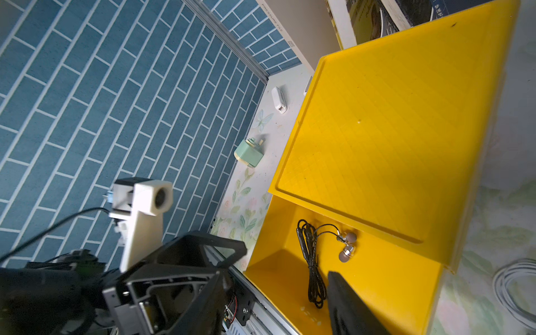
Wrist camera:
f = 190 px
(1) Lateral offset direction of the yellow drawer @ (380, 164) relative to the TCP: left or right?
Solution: right
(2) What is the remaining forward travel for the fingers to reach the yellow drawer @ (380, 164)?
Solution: 0.096 m
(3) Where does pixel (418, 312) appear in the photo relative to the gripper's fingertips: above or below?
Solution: below
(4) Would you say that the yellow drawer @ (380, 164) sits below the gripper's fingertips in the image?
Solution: no
